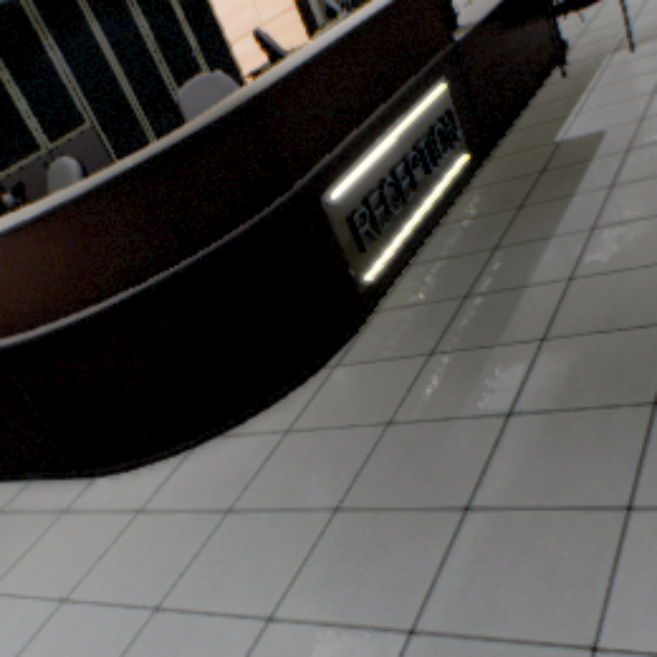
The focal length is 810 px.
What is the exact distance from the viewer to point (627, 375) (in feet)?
9.21

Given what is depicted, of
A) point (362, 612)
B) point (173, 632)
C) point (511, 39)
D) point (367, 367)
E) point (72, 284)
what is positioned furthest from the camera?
point (511, 39)

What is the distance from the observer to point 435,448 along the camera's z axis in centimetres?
288

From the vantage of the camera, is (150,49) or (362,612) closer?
(362,612)

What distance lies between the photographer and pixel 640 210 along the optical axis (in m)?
3.96

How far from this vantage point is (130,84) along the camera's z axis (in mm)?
7140

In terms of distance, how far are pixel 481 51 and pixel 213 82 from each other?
73.2 inches

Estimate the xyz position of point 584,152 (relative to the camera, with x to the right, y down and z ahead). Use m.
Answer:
(1.53, -1.01, 5.01)

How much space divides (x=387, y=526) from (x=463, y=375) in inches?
34.8

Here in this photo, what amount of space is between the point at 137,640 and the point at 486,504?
4.05 feet

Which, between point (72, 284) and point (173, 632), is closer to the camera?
point (173, 632)

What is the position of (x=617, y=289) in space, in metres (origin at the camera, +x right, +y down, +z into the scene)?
(1.19, -0.14, 3.37)

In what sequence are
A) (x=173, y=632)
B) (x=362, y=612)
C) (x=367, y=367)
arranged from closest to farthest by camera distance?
(x=362, y=612) < (x=173, y=632) < (x=367, y=367)

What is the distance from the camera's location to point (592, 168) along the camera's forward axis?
473 centimetres

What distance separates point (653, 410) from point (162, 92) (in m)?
5.95

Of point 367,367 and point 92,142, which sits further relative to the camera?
point 92,142

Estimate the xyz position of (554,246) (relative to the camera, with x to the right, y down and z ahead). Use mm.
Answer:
(1098, -367, 4001)

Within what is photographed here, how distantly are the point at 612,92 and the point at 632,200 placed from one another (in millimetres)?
2092

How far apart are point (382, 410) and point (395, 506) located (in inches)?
25.7

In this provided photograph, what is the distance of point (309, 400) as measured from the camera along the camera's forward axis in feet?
11.8

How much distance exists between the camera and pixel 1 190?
596 centimetres

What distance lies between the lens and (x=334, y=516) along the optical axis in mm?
2754

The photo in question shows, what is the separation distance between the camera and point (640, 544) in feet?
6.87
